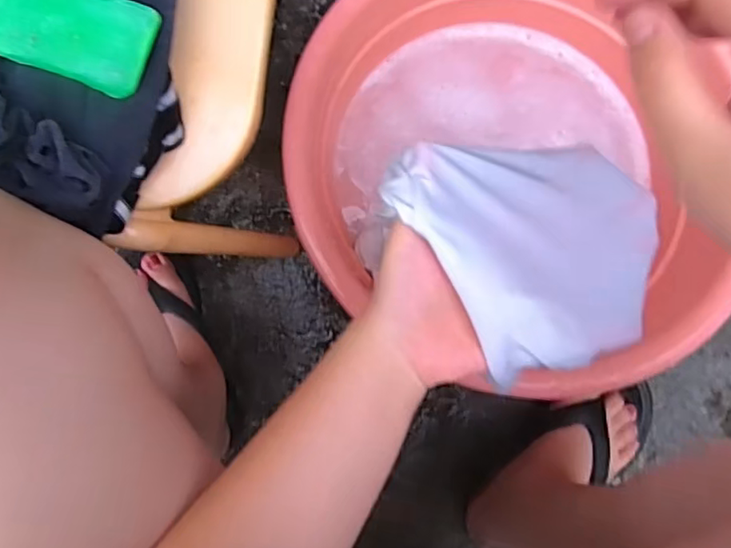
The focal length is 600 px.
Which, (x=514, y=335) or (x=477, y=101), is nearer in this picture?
(x=514, y=335)

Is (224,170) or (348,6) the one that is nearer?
(224,170)

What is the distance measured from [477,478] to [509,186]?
45.3cm

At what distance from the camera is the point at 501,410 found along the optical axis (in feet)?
2.308

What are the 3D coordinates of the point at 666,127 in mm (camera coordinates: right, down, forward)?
(102, -52, 220)

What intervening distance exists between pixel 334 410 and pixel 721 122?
219 millimetres

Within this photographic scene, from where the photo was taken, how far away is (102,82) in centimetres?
33.7

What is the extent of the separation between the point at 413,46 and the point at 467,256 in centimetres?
44.8

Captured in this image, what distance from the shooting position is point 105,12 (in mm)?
322

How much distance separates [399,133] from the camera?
685mm

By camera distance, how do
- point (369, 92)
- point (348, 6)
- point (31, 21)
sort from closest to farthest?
1. point (31, 21)
2. point (348, 6)
3. point (369, 92)

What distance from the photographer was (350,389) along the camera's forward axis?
337 mm

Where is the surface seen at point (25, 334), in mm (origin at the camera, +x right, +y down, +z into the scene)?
(-163, 29, 273)

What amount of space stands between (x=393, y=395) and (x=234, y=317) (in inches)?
15.21

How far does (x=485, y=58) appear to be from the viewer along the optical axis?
694 mm

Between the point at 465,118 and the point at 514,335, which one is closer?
the point at 514,335

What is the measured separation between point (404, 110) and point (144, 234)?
371mm

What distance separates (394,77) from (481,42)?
0.108 meters

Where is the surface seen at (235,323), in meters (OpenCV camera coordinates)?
(-0.154, 0.055, 0.694)

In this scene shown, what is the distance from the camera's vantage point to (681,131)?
8.50 inches

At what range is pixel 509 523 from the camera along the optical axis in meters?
0.659

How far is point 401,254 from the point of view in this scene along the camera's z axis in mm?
334

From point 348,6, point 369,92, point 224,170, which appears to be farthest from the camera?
point 369,92
